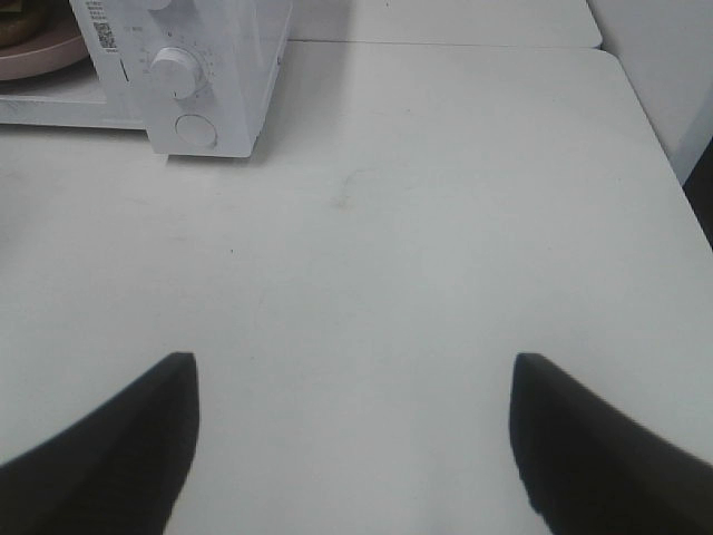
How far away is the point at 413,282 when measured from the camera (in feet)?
1.455

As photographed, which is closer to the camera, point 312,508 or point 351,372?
point 312,508

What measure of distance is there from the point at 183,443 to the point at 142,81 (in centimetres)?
42.7

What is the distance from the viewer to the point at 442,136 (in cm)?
57.2

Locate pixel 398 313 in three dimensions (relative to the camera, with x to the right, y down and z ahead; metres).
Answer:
(0.032, 0.051, 0.423)

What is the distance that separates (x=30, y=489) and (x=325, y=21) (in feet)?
2.420

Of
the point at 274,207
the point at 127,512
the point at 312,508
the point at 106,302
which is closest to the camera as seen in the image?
the point at 127,512

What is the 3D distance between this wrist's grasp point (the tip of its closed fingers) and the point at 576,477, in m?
0.046

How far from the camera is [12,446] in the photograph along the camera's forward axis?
1.165 ft

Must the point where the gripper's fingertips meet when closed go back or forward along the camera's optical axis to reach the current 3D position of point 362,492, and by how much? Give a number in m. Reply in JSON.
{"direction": "forward", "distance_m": 0.215}

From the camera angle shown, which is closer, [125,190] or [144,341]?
[144,341]

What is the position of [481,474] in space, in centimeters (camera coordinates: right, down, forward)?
(7.6, 13.9, 34.2)

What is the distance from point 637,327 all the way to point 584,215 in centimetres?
11.8

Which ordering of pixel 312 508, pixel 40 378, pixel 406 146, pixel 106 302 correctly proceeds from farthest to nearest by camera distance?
pixel 406 146, pixel 106 302, pixel 40 378, pixel 312 508

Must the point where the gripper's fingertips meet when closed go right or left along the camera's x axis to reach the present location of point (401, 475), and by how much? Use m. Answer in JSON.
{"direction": "right", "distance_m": 0.027}

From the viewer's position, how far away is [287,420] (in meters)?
0.366

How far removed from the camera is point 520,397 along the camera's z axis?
0.377ft

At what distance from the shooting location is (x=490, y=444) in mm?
355

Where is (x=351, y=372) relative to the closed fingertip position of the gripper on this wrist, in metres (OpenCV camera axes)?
(-0.004, 0.057, 0.269)

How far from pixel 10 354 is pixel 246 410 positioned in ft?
0.584

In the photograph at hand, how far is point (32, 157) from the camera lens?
0.545 m

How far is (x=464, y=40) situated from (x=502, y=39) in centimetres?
4.9

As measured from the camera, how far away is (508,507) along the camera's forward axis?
0.329 m

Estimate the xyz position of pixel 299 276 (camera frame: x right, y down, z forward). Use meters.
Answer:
(-0.046, 0.025, 0.447)

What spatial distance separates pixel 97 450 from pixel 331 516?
0.923 feet

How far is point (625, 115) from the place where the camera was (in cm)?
59.8

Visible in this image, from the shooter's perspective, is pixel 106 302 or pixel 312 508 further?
pixel 106 302
